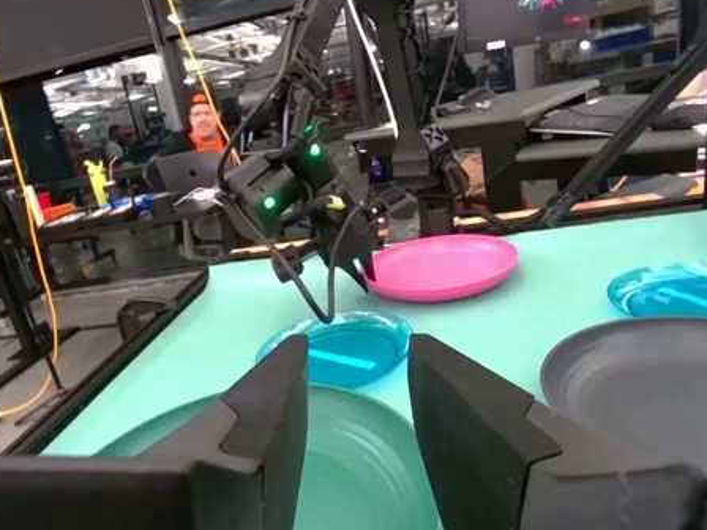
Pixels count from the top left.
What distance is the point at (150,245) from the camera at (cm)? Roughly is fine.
368 cm.

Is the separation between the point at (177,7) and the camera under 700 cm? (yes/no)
Yes.

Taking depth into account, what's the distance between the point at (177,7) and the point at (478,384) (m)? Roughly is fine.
3.47 m.

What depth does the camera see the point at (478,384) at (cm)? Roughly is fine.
8 cm.

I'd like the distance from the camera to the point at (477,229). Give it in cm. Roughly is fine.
79 cm.

